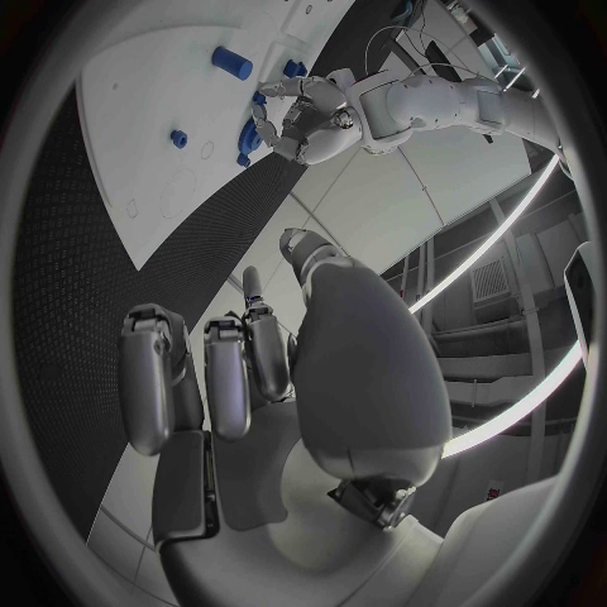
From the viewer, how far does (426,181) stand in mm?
1020

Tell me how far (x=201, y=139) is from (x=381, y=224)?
4.501ft

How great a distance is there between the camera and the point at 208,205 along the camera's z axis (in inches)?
11.30

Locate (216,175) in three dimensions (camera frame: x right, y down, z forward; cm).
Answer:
(-14.5, -17.8, 24.6)

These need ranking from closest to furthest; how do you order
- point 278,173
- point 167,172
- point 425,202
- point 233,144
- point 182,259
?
point 167,172 → point 233,144 → point 182,259 → point 278,173 → point 425,202

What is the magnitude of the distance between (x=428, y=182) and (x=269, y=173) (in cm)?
133.0

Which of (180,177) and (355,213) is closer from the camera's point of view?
(180,177)

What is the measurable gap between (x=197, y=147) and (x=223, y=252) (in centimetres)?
42.5

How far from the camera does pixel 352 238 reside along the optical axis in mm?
1245

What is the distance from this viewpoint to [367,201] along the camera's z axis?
1.164 metres

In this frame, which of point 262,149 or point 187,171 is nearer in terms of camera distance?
point 187,171

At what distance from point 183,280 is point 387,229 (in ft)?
4.592

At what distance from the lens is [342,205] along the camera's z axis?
1.187m

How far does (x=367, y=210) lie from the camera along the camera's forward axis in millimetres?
1194

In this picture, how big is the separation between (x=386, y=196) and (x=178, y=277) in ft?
4.563

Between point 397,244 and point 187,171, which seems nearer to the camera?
point 187,171

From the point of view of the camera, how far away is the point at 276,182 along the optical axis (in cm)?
65.4

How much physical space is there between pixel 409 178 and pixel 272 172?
1.177 meters

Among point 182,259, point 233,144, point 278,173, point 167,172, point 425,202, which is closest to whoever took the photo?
point 167,172

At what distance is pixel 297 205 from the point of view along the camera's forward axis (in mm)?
1114

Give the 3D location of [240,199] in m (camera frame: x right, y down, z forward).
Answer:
(-0.165, -0.230, 0.428)

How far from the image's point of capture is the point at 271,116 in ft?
0.836

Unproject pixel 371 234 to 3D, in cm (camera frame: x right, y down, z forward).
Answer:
(57.3, -43.0, 125.4)
